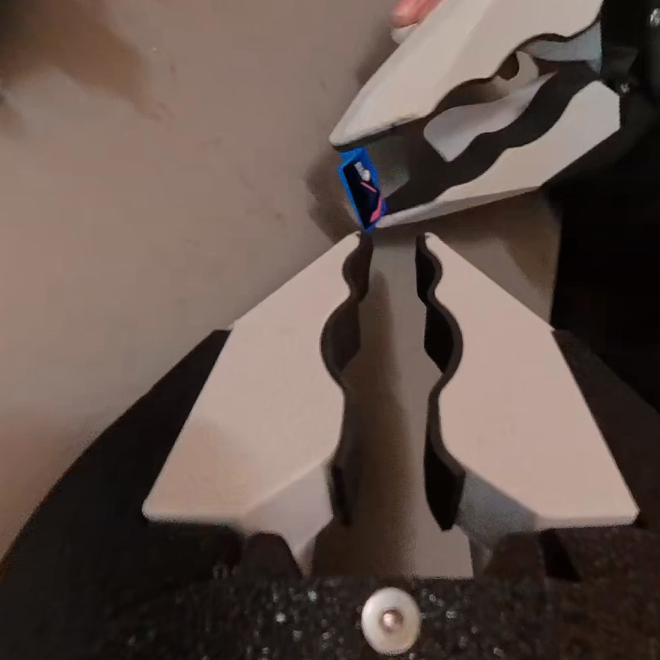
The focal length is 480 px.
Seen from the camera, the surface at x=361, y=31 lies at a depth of 0.198m.
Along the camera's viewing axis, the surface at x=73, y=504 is 0.072m out.
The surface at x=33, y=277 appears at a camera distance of 0.109m.
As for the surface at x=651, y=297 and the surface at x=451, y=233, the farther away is the surface at x=651, y=297.
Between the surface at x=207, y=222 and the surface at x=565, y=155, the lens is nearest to the surface at x=207, y=222.
